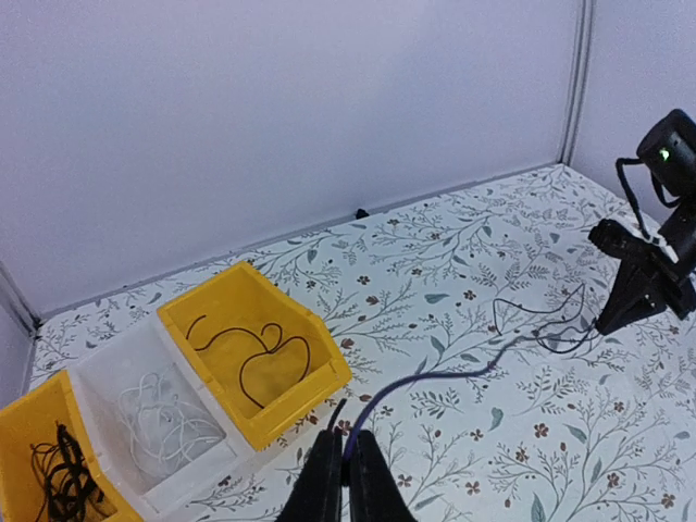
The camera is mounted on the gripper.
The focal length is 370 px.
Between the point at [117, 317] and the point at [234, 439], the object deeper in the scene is the point at [117, 317].
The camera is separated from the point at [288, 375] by 380 millimetres.
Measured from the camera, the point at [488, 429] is 316 millimetres away.
